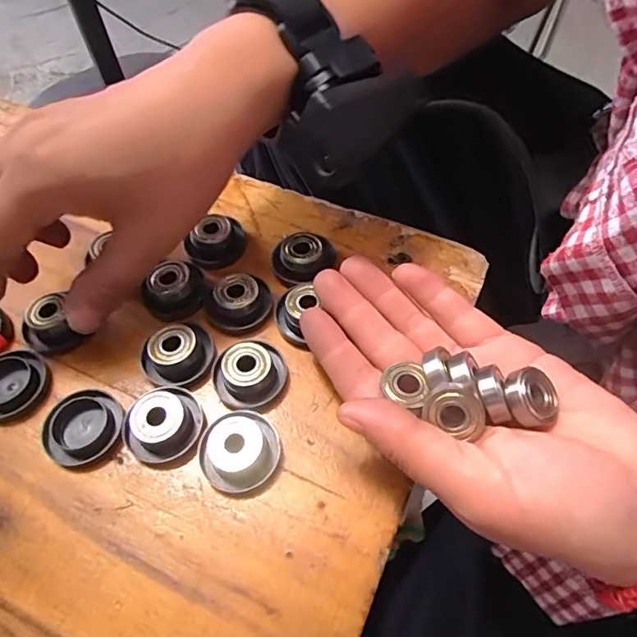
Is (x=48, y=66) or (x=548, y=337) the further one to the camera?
(x=48, y=66)

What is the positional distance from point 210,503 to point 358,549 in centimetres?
6.0

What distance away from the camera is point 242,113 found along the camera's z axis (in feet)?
0.63

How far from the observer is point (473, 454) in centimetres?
15.9

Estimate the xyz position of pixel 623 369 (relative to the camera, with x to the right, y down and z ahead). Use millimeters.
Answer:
(143, 24, 228)

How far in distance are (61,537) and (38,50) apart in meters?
1.67

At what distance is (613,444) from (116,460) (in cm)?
19.2

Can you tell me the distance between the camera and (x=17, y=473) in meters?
0.20

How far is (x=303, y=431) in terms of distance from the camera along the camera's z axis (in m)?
0.21

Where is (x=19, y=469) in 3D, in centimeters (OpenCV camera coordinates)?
(-12.6, 6.3, 20.5)

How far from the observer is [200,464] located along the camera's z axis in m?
0.20

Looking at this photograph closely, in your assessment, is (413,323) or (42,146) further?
(413,323)

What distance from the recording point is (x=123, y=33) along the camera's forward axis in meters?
1.34

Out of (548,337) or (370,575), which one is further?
(548,337)

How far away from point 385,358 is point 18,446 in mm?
162

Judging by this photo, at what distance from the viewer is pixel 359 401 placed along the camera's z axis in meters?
0.17

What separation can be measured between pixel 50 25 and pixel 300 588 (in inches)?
74.26

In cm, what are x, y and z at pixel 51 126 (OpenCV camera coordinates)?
(-9.6, -6.9, 17.4)

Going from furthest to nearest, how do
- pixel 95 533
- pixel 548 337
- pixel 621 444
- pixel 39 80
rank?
pixel 39 80 → pixel 548 337 → pixel 95 533 → pixel 621 444

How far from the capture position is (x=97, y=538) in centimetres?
18.8

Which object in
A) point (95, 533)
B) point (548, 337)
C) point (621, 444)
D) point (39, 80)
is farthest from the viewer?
point (39, 80)

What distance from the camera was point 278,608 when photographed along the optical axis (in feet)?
0.57

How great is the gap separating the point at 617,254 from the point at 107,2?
6.678ft
